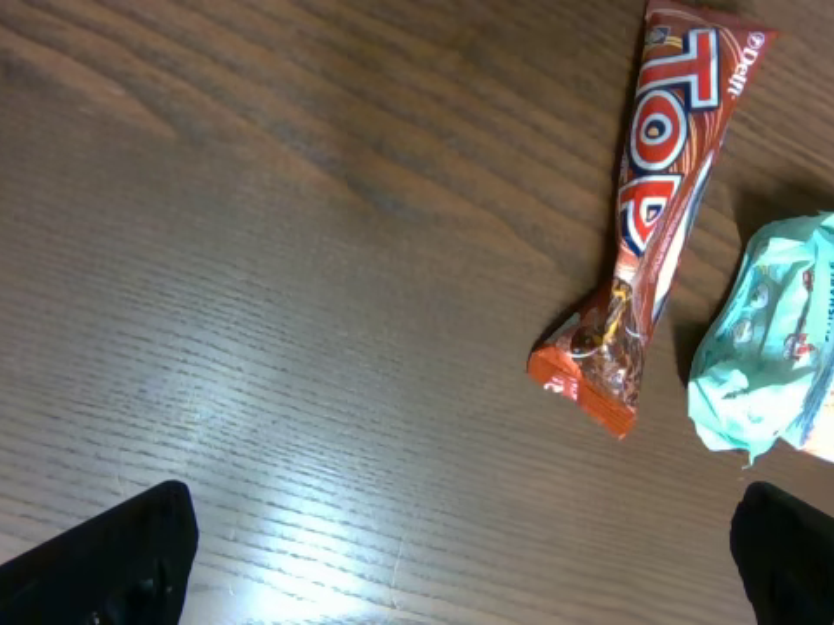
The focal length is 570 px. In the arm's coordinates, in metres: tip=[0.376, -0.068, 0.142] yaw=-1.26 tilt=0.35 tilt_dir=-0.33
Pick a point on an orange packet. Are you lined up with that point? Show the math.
Orange packet: pixel (704, 49)
Where the gripper would land: (384, 330)
Gap right in the image ≈ 0.121 m
Gap up in the image ≈ 0.113 m
Image right, in the arm's axes = (cos(yaw), sin(yaw)) = (cos(-1.26), sin(-1.26)) = (0.306, -0.952)
Image up, in the arm's axes = (-sin(yaw), cos(yaw)) = (0.952, 0.306)
Move = gap right × image right + gap up × image up = 0.121 × (0.306, -0.952) + 0.113 × (0.952, 0.306) = (0.145, -0.081) m
New position = tip + move = (0.376, -0.068) + (0.145, -0.081) = (0.521, -0.149) m
Distance to move = √(0.145² + (-0.081)²) = 0.166 m
Lined up (within 0.02 m)? 0.166 ≥ 0.02, so no
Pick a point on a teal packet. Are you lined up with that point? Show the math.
Teal packet: pixel (761, 353)
Where the gripper would land: (384, 330)
Gap right in the image ≈ 0.161 m
Gap up in the image ≈ -0.009 m
Image right, in the arm's axes = (cos(yaw), sin(yaw)) = (cos(-1.26), sin(-1.26)) = (0.306, -0.952)
Image up, in the arm's axes = (-sin(yaw), cos(yaw)) = (0.952, 0.306)
Move = gap right × image right + gap up × image up = 0.161 × (0.306, -0.952) + (-0.009) × (0.952, 0.306) = (0.041, -0.156) m
New position = tip + move = (0.376, -0.068) + (0.041, -0.156) = (0.417, -0.224) m
Distance to move = √(0.041² + (-0.156)²) = 0.161 m
Lined up (within 0.02 m)? 0.161 ≥ 0.02, so no
